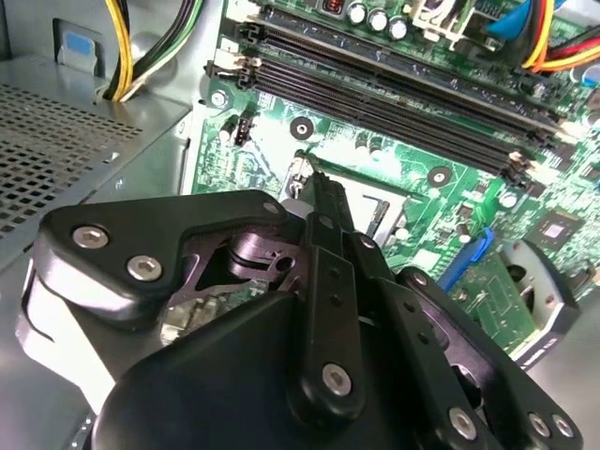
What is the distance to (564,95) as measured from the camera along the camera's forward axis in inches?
6.42

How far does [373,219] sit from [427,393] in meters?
0.143

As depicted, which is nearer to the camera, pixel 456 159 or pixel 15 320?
pixel 15 320

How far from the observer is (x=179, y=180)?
0.219m

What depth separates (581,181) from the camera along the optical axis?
184 millimetres

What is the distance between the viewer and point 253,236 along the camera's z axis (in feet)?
0.357

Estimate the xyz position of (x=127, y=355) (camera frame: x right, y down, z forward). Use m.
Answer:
(-0.030, 0.023, 0.064)

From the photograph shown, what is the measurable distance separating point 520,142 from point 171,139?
0.169m

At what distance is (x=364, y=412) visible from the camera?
6.8 centimetres

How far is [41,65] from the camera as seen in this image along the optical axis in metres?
0.184

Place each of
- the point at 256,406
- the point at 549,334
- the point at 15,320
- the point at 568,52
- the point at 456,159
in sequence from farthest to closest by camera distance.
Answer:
the point at 456,159 > the point at 549,334 > the point at 568,52 > the point at 15,320 > the point at 256,406

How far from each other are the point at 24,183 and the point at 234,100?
100mm

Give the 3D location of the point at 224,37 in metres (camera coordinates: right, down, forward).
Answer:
(-0.031, -0.078, 0.155)

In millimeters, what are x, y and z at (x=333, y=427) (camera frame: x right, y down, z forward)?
(6, 34, 61)

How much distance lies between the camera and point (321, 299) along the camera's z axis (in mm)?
82

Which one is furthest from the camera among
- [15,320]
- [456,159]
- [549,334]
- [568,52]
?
[456,159]

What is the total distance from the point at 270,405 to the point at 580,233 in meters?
0.212

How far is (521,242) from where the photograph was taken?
0.585 ft

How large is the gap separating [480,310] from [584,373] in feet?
0.443

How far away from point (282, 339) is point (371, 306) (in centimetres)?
3.4

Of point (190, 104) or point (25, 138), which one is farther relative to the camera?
point (190, 104)

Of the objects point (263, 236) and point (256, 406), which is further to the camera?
point (263, 236)

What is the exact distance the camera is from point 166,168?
0.622 ft
